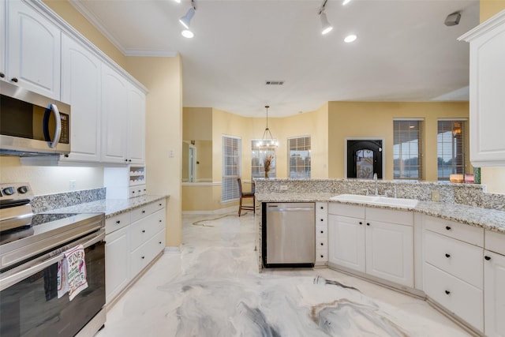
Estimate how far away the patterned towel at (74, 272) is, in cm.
136.6
